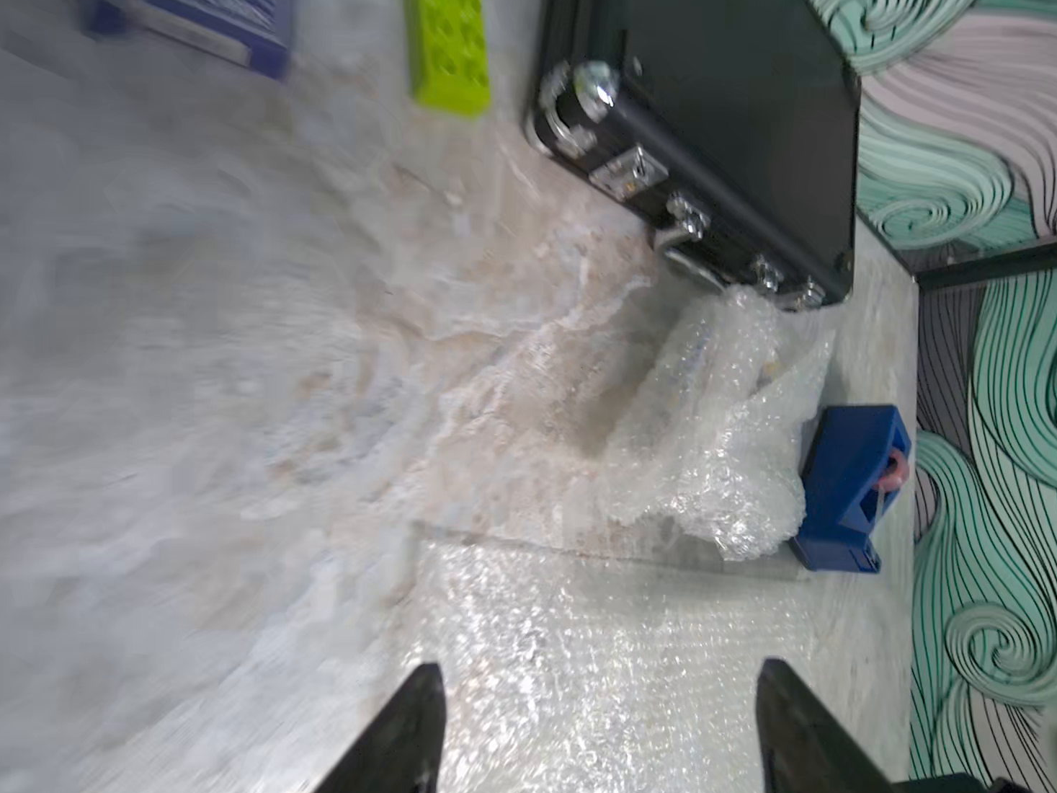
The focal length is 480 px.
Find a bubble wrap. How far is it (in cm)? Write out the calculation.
Pixel: (707, 430)
Endpoints: (687, 532), (768, 301)
Size in pixels = √((768 − 687)² + (532 − 301)²) = 245 px
Actual size ≈ 13.6 cm
Depth = focal length × actual size ÷ size in pixels = 480 × 13.6 ÷ 245 = 26.6 cm
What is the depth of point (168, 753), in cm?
16.9
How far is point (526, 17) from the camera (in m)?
0.280
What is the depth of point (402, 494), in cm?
22.2
